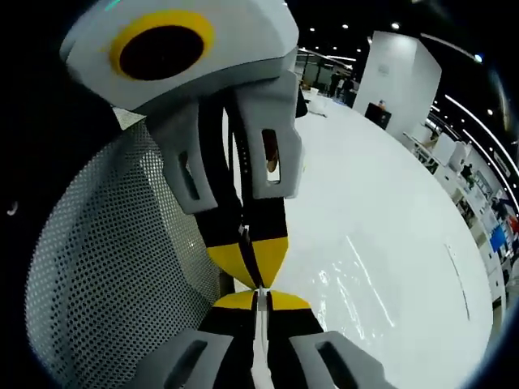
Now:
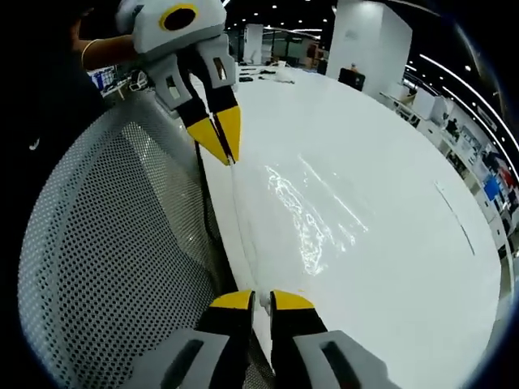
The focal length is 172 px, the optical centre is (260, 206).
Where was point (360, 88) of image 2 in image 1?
[384, 126]
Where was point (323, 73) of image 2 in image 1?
[351, 105]
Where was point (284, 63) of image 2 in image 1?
[316, 91]
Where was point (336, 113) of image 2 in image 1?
[365, 161]
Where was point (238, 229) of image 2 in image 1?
hidden
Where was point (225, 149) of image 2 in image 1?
moved
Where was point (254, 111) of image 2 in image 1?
hidden
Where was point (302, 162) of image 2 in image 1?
[328, 225]
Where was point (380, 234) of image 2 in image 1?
[387, 311]
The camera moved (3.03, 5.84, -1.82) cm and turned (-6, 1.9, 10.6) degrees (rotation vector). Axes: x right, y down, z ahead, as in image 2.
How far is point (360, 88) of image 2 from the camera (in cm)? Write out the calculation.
Same point in image 1: (384, 126)
Lens distortion: too large to triangulate
Depth by eye ~ 165.5 cm
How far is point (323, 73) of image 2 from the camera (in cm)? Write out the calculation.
Same point in image 1: (351, 105)
Lens distortion: too large to triangulate
Depth by eye ~ 210.7 cm
